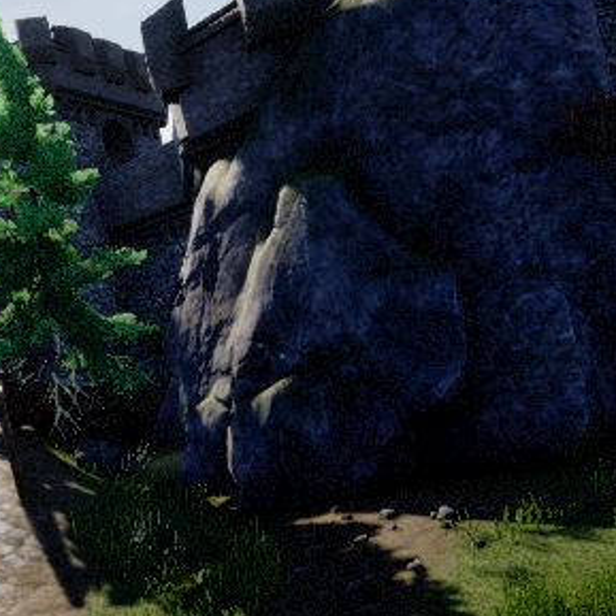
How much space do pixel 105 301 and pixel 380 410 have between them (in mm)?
21556

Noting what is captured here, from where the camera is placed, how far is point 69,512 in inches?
440

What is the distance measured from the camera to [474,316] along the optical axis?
13.3 m

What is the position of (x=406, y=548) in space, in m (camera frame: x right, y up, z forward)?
(1.29, -3.27, 9.17)

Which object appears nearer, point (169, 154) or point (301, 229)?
point (301, 229)

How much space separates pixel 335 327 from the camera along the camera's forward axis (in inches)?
505

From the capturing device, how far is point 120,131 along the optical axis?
121 feet

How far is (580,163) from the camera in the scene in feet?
46.5

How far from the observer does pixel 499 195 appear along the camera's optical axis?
1398 centimetres

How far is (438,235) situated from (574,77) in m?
3.77

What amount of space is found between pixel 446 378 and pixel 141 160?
22.7 metres

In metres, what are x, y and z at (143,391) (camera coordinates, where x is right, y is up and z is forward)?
(-5.60, -2.84, 22.49)

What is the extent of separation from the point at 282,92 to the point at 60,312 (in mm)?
7368

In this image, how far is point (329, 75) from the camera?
1645 cm

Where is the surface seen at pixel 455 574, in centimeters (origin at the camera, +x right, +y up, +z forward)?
(171, -319, 816)

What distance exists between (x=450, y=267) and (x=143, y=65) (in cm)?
2954

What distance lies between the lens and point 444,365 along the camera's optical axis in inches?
494

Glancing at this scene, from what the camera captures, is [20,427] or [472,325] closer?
[472,325]

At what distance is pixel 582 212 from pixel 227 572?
30.1 feet

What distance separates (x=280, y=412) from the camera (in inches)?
495

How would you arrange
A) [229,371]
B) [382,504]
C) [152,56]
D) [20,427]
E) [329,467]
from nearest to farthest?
[382,504]
[329,467]
[229,371]
[20,427]
[152,56]

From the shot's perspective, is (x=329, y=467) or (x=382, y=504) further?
(x=329, y=467)

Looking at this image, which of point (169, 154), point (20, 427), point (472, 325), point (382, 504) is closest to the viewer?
point (382, 504)
